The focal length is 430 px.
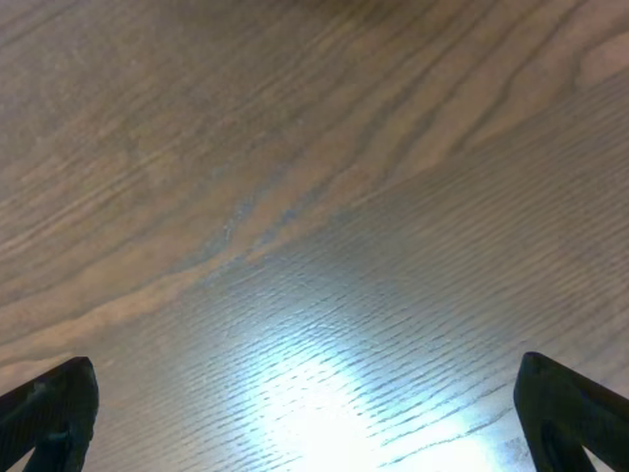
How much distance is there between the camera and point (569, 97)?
0.244 m

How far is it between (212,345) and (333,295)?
0.287 ft

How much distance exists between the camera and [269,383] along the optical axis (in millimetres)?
282

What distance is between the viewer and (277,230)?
266mm

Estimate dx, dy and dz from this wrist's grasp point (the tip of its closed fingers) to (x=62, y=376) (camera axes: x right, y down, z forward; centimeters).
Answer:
(-4.7, -0.7, -1.3)

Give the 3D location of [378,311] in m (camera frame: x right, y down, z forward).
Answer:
(0.040, 0.047, 0.270)

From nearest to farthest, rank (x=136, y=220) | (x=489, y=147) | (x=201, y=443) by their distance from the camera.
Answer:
(x=489, y=147) < (x=136, y=220) < (x=201, y=443)

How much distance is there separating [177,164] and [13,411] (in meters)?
0.213

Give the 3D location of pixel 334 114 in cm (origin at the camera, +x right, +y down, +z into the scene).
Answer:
(1.2, -7.2, 25.3)

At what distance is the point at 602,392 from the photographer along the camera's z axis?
74 mm

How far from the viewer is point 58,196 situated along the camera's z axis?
0.893 ft

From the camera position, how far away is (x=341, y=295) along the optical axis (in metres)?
0.270

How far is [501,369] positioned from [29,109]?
1.123 ft

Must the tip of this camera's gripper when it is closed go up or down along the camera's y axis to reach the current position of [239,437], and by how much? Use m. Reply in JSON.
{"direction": "down", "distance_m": 0.103}

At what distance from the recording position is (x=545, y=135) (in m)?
0.247

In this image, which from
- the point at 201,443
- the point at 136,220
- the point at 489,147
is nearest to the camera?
the point at 489,147

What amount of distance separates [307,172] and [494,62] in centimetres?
12.4

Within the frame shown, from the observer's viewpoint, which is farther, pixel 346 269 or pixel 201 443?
pixel 201 443

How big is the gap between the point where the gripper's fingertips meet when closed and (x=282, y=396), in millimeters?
202

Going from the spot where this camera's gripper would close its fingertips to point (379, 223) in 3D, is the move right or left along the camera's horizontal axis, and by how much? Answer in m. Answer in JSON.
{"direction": "right", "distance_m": 0.042}

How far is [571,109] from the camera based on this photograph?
244 mm

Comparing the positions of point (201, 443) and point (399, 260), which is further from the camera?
point (201, 443)

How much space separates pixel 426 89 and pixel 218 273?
16.9cm

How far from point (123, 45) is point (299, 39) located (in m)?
0.108

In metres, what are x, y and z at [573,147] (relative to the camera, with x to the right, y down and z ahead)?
(0.149, -0.051, 0.247)

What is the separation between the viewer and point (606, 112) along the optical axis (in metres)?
0.243
